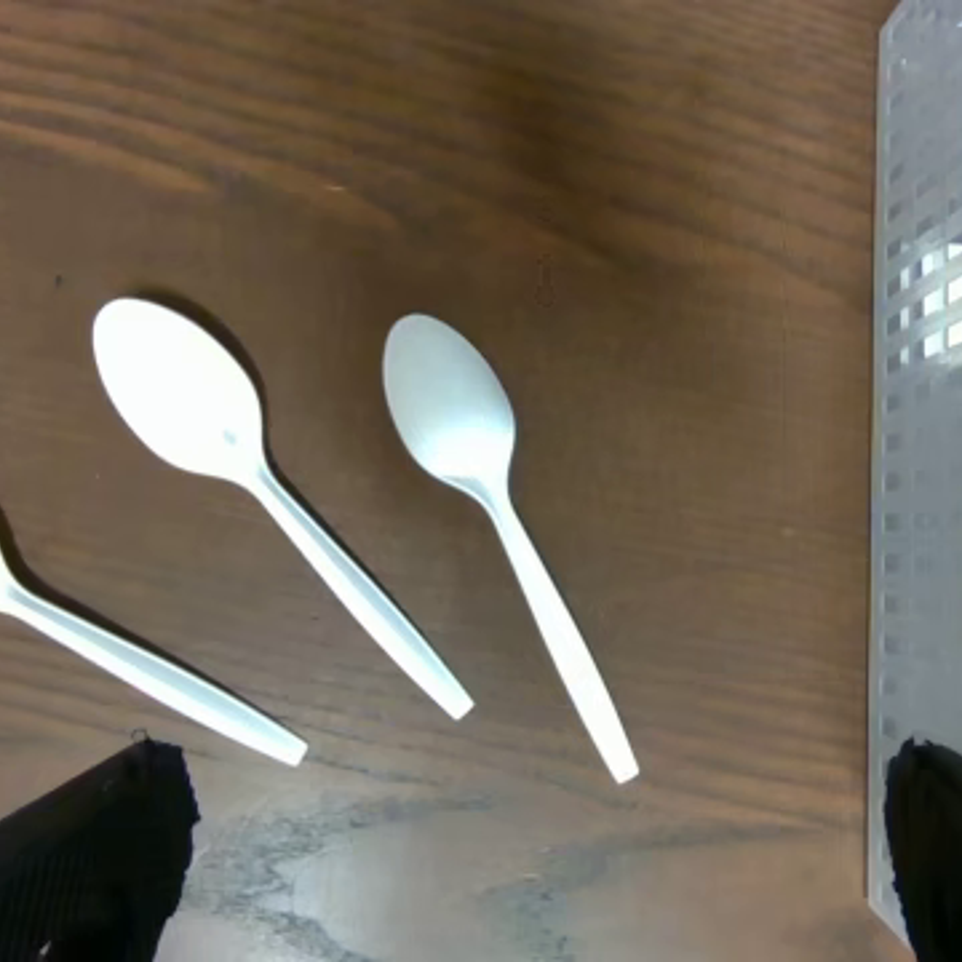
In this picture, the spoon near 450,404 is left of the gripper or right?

left

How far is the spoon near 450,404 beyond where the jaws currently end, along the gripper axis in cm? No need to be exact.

~20 centimetres

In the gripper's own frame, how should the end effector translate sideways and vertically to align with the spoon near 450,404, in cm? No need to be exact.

left 3 centimetres / down 3 centimetres

